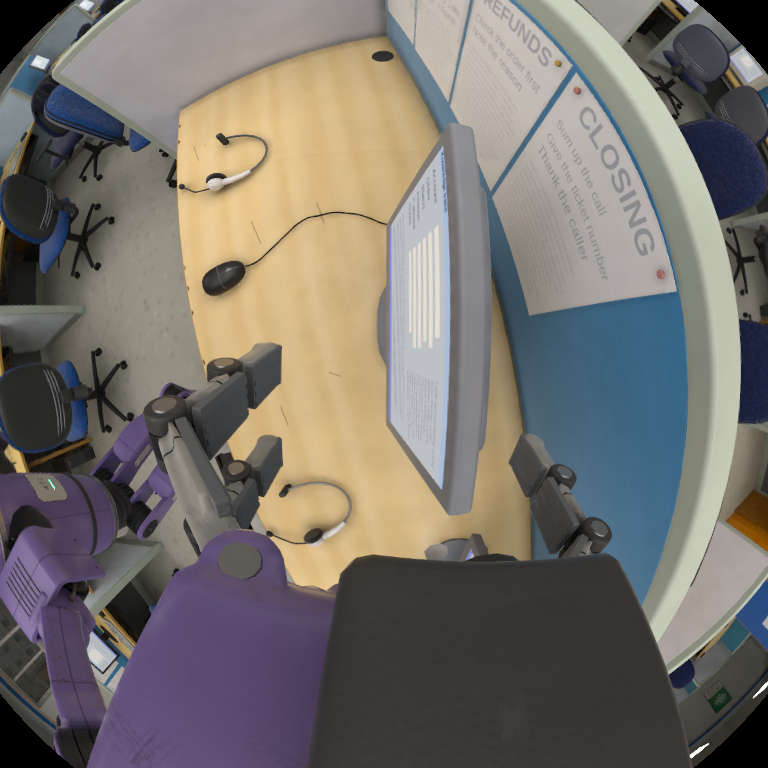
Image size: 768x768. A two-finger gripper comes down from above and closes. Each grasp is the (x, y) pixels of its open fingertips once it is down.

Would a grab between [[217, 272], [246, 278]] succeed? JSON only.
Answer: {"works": false, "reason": "finger_hits_object"}

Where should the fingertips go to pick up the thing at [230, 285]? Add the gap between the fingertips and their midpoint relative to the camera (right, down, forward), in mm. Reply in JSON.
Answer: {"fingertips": [[223, 260], [234, 293]], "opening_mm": 85, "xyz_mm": [-333, -231, 551]}

